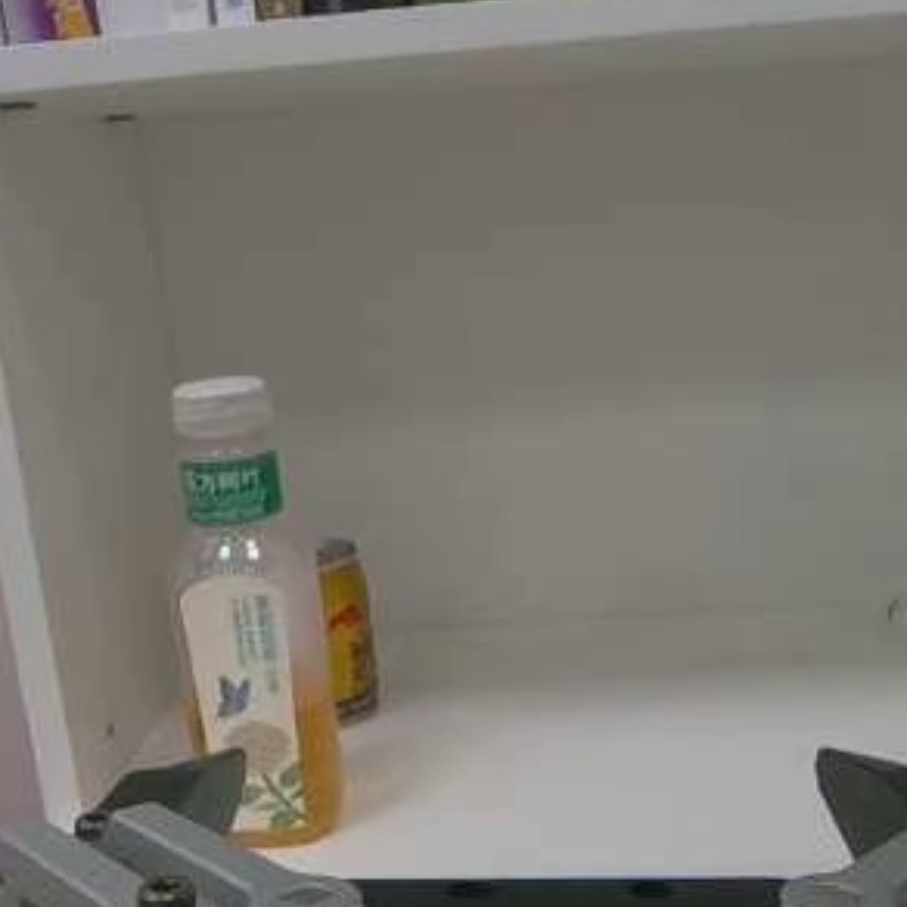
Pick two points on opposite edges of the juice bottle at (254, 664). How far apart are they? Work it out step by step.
True span ≈ 20.4 cm
Edge pixels: (212, 381), (281, 845)
Span in the image = √((281 − 212)² + (845 − 381)²) = 469 px
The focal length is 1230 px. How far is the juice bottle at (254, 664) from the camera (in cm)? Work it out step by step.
Depth = focal length × true span / span in the image = 1230 × 20.4 / 469 = 53.5 cm
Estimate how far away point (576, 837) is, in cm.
53.0
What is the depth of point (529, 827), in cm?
54.1
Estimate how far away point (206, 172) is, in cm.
72.0
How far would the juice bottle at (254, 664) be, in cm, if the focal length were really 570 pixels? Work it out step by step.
Depth = focal length × true span / span in the image = 570 × 20.4 / 469 = 24.8 cm
